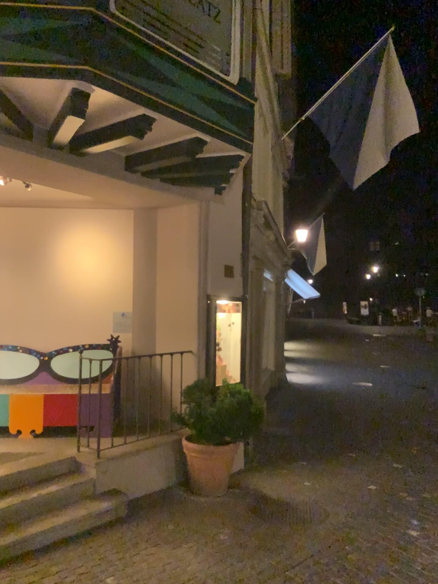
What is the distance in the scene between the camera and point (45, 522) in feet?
11.7

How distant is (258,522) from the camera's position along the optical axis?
12.9ft

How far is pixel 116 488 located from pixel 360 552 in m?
2.05

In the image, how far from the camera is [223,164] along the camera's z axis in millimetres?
4441

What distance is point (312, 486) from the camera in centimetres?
475

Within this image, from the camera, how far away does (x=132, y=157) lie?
4055 millimetres

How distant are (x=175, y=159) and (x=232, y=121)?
58cm

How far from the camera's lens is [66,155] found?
3.87 metres

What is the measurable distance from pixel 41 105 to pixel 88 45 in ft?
1.76

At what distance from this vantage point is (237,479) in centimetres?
483

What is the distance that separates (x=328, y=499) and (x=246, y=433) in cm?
94

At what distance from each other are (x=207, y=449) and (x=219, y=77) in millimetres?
3259

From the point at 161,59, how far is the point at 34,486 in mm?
3373

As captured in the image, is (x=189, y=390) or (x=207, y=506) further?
(x=189, y=390)

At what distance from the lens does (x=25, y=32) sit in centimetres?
294

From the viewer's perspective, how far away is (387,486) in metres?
4.86

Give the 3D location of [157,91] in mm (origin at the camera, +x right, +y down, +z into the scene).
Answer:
(-423, -1355, 3395)

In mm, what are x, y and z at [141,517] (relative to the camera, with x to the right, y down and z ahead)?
(-622, 1886, 3955)

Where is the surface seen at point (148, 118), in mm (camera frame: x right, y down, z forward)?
(-499, -1194, 3482)
